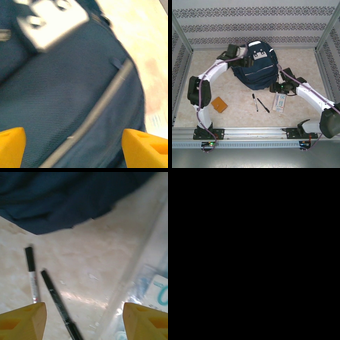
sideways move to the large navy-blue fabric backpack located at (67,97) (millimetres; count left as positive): 9
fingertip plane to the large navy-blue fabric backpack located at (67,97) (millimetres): 103
